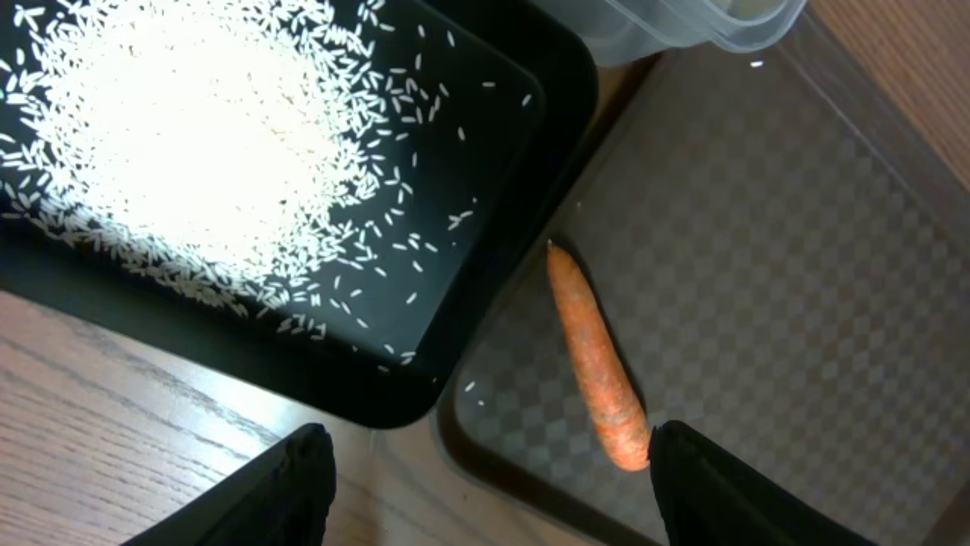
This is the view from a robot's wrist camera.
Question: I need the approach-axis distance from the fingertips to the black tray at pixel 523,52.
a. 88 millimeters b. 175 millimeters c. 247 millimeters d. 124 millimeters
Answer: b.

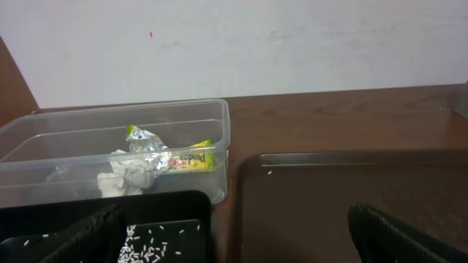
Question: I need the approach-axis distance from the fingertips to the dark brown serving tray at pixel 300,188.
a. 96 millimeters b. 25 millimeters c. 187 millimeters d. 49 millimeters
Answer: c.

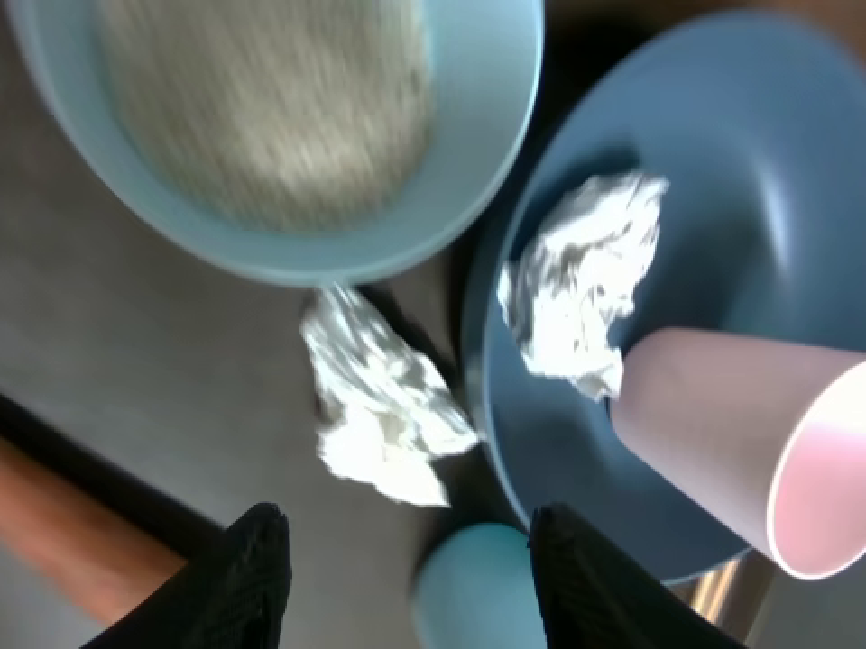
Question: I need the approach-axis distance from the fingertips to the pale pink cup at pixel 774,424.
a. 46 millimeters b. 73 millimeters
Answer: b.

